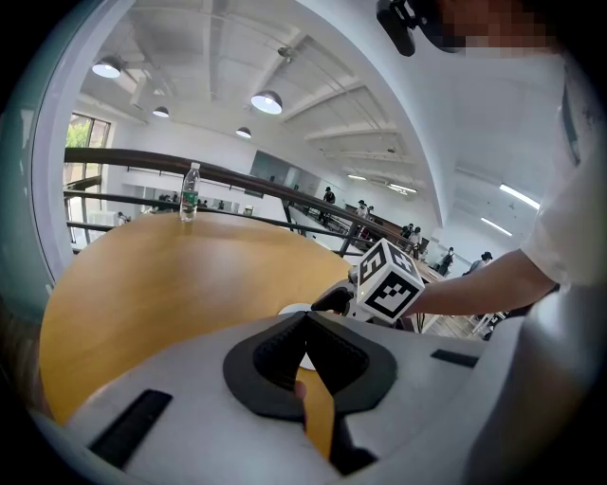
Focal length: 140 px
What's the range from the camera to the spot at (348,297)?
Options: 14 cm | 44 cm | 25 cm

25 cm

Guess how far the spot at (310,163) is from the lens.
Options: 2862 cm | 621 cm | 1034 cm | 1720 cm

621 cm

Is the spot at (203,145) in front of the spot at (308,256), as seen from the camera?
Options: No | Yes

No

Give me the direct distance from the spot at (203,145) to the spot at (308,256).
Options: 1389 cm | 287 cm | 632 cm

632 cm

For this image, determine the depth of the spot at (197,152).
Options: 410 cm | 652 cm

410 cm

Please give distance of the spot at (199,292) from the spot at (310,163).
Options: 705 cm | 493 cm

705 cm

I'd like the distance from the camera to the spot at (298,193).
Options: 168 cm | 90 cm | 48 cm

90 cm

